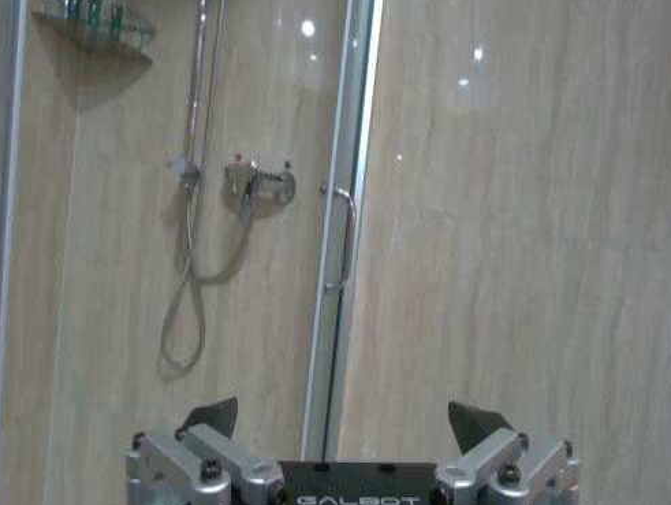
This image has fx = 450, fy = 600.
From where the picture was taken, the spot at pixel 593,33 is about 1.29 meters away.
From the viewpoint of this photo, the spot at pixel 600,6 is 1.29 meters away.
Seen from the camera, the spot at pixel 268,240 lies at a depth of 1.28 meters.
The spot at pixel 269,260 lies at roughly 1.27 meters from the camera.
A string stretched from the spot at pixel 268,240 to the spot at pixel 416,201 would measure 0.43 meters.
